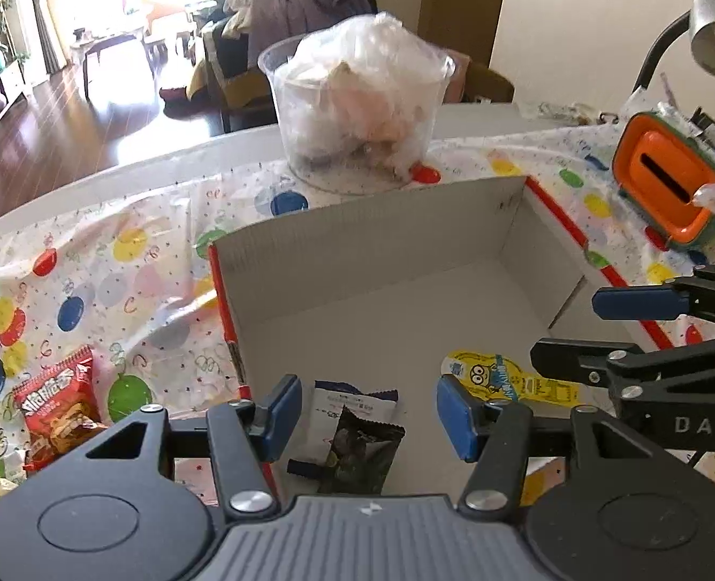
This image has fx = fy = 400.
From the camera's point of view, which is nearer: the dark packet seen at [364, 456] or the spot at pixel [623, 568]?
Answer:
the spot at pixel [623, 568]
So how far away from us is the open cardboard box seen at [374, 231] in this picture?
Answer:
approx. 325 mm
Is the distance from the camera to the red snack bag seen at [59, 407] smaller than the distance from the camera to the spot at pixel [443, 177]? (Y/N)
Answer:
Y
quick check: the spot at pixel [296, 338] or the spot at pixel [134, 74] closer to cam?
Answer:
the spot at pixel [296, 338]
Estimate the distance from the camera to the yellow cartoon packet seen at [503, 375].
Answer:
approx. 311 mm
